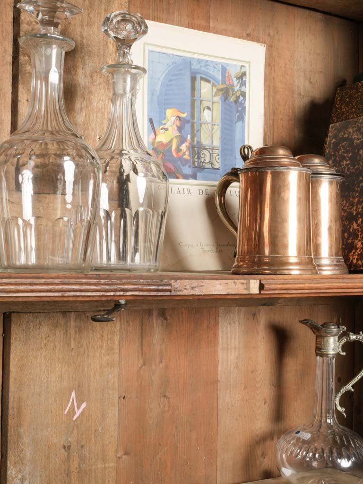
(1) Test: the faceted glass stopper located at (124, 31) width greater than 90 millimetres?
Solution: nope
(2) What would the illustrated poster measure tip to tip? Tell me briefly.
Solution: I'd put the illustrated poster at 330 millimetres.
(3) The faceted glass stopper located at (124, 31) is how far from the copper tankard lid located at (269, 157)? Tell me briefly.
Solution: My estimate is 233 millimetres.
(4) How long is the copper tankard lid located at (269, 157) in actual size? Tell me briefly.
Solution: That's around 83 millimetres.
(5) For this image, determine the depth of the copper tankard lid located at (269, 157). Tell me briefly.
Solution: About 1017 millimetres from the camera.
